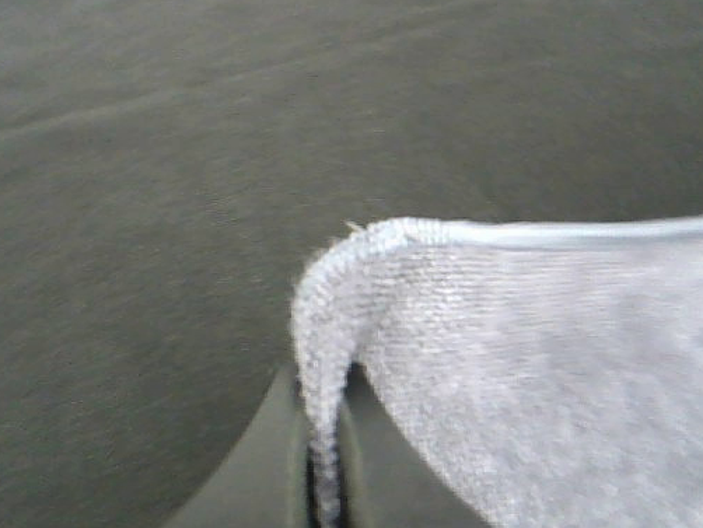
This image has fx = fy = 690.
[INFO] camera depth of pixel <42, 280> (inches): 13
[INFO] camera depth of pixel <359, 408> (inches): 4
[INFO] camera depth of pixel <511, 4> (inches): 21
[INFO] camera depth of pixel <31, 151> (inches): 16
